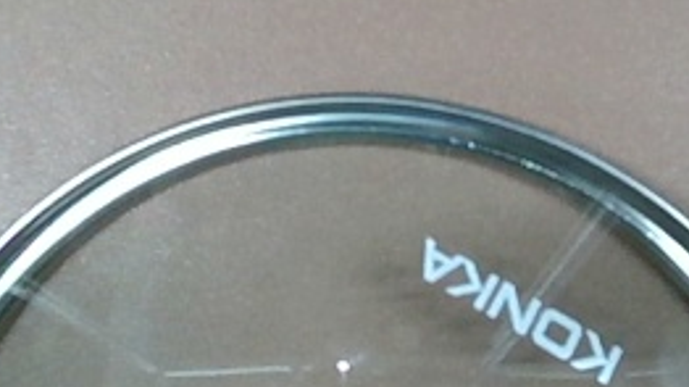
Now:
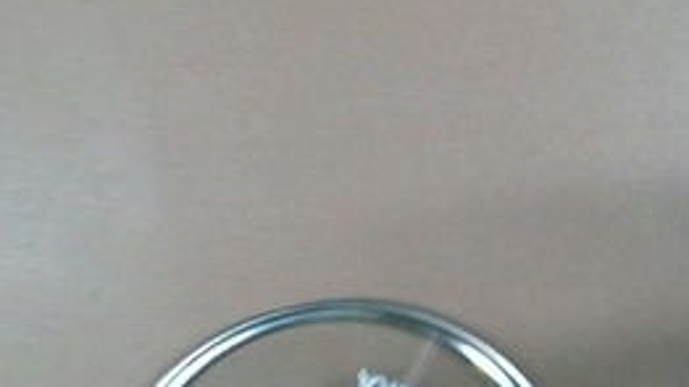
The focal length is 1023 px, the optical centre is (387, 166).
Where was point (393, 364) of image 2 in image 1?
[506, 251]
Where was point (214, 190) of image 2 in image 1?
out of view
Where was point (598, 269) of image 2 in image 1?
out of view
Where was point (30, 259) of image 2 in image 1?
out of view
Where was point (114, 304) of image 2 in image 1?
out of view
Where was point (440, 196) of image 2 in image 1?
out of view
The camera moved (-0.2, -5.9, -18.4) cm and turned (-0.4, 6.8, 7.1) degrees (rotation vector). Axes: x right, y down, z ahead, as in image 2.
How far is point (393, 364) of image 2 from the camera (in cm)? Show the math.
Same point in image 1: (506, 251)
Lens distortion: small
Without the rotation = (506, 251) rotated by (0.4, -6.8, -7.1) degrees = (393, 235)
Parallax in y = 235 - 364 = -129 px
Pixels from centre = 235 - 166 = 69 px
Depth = (focal length * move down - pixels from centre * move ahead) / parallax = (1023 * (-5.9) - 69 * (-18.4)) / (-129) = (-6035.7 - (-1269.6)) / (-129) = -4766.1 / (-129) = 36.9 cm
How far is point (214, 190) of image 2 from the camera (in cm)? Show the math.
Same point in image 1: out of view, so can't triangulate
Estimated depth ≈ 36.8 cm
